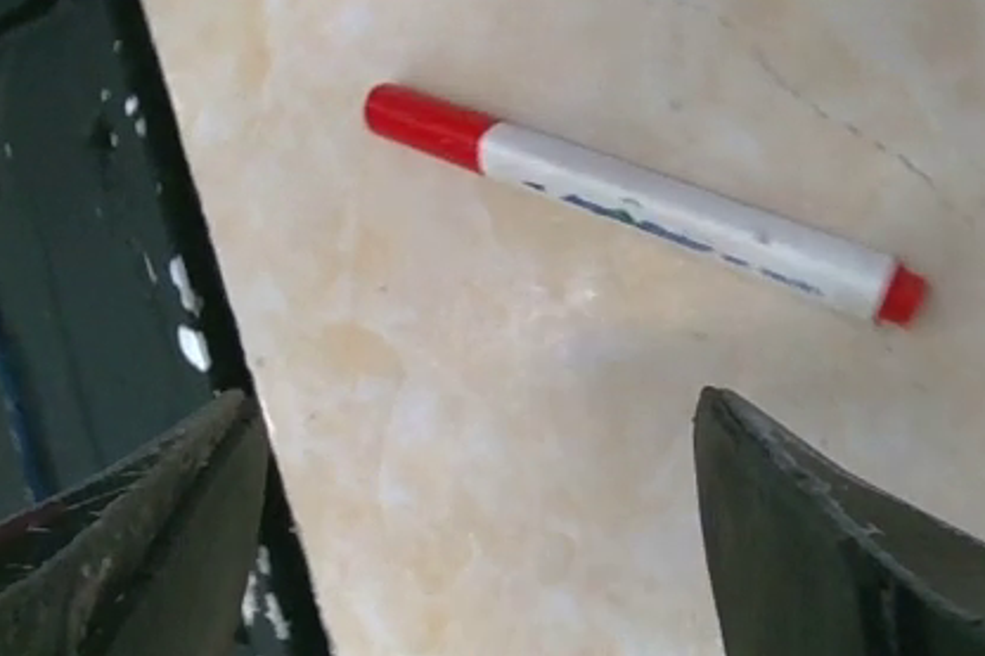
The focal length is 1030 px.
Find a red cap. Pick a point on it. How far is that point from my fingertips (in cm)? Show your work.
Where the fingertips would meet: at (480, 416), depth ≈ 14.9 cm
Red cap: at (427, 124), depth ≈ 22.5 cm
Ahead = object depth − fingertip depth = 22.5 − 14.9 = 7.6 cm
Right of the fingertips ≈ -1.4 cm
Down from the fingertips ≈ -5.3 cm
Straight-line distance = √(ahead² + right² + down²) = √(7.6² + (-1.4)² + (-5.3)²) = 9.4 cm
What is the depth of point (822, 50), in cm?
20.3
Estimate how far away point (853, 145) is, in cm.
20.2
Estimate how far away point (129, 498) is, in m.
0.10
